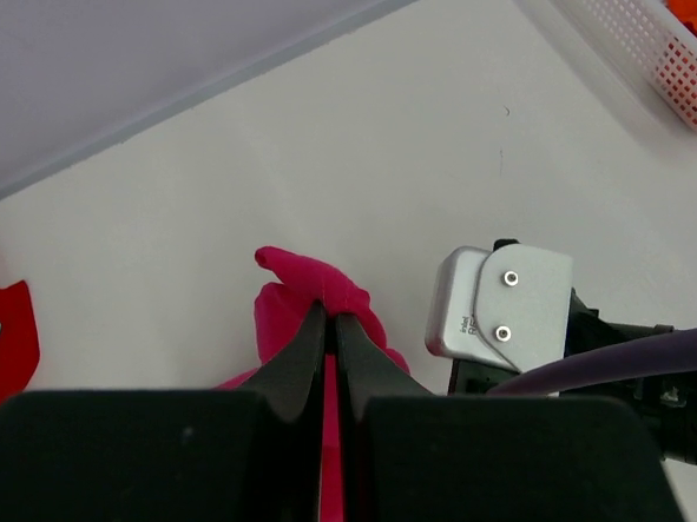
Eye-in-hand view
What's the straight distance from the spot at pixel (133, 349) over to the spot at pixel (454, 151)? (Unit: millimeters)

roughly 426 millimeters

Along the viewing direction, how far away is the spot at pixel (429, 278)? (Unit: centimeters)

Close to 50.4 centimeters.

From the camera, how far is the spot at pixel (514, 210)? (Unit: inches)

Roughly 20.5 inches.

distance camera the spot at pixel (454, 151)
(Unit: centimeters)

About 54.4 centimeters from the camera.

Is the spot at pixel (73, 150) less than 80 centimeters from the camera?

yes

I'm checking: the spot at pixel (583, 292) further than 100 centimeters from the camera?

no

